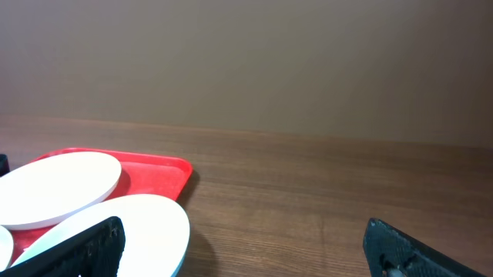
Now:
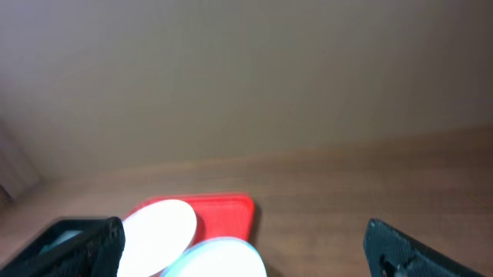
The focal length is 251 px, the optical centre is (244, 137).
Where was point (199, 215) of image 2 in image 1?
[125, 170]
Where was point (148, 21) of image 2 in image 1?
out of view
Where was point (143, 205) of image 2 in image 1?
[60, 152]
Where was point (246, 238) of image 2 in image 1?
[176, 199]
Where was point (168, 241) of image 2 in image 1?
[79, 190]
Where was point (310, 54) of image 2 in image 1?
[285, 32]
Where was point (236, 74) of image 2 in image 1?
[205, 33]
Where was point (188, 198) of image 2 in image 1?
[117, 153]
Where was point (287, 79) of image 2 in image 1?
[257, 53]
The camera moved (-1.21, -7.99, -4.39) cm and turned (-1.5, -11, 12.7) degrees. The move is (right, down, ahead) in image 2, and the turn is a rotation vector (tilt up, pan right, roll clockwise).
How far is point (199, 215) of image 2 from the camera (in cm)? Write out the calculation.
In image 1: (125, 170)
Lens distortion: small
Corrected for the turn = (125, 170) rotated by (1.5, 11, -12.7) degrees = (188, 180)
Disparity in y = 180 - 215 = -35 px
Pixels from centre = 180 - 137 = 43 px
Depth = (focal length * move down - pixels from centre * move ahead) / disparity = (251 * (-7.99) - 43 * (-4.39)) / (-35) = (-2005.49 - (-188.77)) / (-35) = -1816.72 / (-35) = 51.9 cm
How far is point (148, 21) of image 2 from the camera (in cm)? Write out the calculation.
In image 1: out of view, so can't triangulate
Depth by eye ~ 58.1 cm
